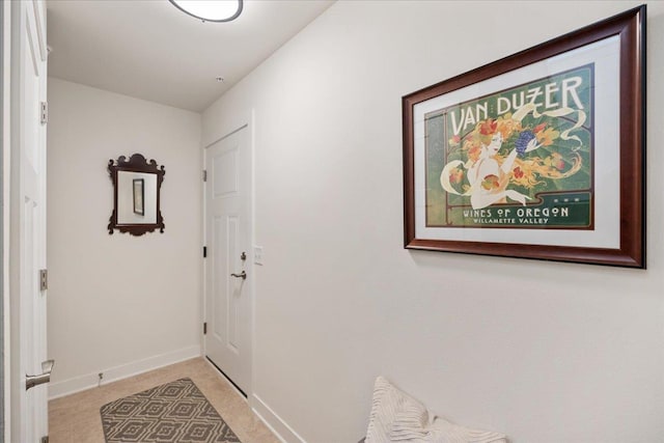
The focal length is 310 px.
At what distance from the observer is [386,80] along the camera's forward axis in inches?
52.4

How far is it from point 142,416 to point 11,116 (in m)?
2.27

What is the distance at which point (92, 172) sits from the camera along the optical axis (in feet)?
8.50

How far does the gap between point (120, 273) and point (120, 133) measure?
1239 mm

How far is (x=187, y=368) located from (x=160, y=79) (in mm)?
2534

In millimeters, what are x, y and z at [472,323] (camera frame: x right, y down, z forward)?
(481, 348, 1056)

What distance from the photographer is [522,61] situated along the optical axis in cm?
92

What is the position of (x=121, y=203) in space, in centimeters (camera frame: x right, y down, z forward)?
(-187, -16, 274)

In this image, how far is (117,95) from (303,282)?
242cm

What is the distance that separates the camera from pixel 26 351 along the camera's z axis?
35.8 inches

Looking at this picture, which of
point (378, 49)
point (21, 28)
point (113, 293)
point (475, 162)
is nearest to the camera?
point (21, 28)

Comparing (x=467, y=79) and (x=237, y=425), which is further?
(x=237, y=425)

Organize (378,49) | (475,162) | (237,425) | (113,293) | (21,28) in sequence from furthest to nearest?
(113,293), (237,425), (378,49), (475,162), (21,28)

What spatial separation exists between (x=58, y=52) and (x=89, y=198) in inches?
43.2

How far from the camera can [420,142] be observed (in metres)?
1.19

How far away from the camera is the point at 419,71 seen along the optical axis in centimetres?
121

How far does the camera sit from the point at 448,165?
1.11m

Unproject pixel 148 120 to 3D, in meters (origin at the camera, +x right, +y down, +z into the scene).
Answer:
(-1.71, -0.94, 2.87)

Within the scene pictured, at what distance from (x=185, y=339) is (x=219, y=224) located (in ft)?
4.11

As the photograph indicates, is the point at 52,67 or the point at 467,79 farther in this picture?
the point at 52,67

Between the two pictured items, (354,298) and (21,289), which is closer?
(21,289)

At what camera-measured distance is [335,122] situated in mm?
1591

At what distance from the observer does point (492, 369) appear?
1.01 metres
